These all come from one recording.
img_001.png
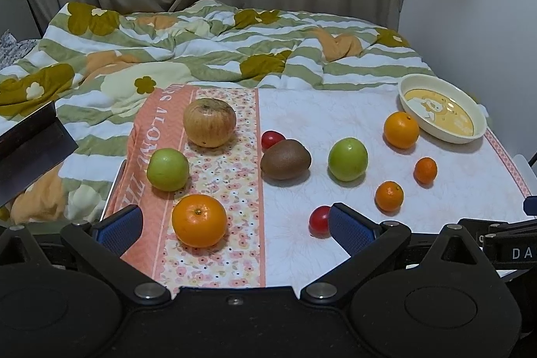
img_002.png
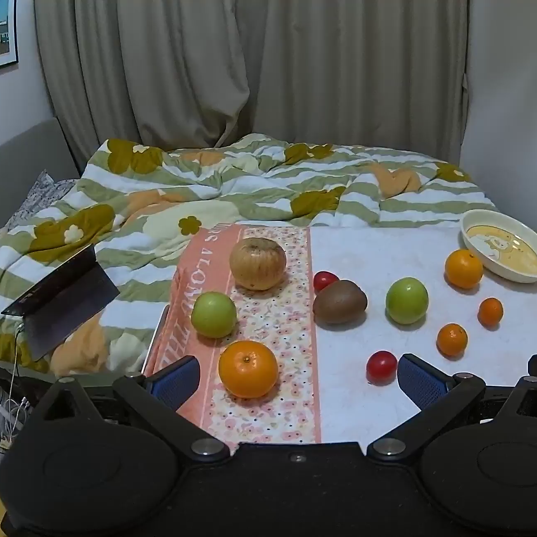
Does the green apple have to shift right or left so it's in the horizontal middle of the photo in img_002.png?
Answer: Left
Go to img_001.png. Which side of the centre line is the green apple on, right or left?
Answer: Left
